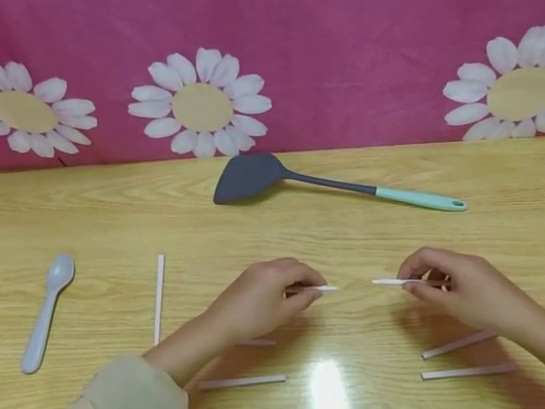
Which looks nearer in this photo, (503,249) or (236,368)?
(236,368)

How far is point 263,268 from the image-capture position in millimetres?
426

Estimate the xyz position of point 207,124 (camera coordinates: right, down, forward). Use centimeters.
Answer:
(-8.9, -12.0, 66.0)

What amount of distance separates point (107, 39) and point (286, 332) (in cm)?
41.3

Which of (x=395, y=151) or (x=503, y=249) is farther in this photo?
(x=395, y=151)

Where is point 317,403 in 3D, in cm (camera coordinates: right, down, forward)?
(4.2, 20.9, 46.3)

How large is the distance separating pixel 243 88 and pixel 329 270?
0.886ft

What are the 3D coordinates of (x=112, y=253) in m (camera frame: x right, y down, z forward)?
(-0.202, 0.069, 0.600)

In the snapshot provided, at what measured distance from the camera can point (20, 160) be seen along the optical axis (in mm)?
681

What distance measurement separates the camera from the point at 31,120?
616 mm

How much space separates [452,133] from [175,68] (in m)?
0.38

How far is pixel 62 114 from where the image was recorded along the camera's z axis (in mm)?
605

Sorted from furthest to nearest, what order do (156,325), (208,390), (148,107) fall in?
(148,107) → (156,325) → (208,390)

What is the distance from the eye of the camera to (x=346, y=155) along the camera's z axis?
68.1 centimetres

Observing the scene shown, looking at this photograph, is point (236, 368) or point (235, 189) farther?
point (235, 189)

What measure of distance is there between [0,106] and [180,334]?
41.8 cm

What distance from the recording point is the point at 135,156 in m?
0.69

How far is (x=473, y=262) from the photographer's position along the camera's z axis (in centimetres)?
42.5

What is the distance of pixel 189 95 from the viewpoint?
0.62 meters

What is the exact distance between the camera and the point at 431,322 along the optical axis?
515mm

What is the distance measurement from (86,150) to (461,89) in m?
0.51

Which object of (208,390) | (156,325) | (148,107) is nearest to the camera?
(208,390)

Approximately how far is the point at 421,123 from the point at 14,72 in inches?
20.18
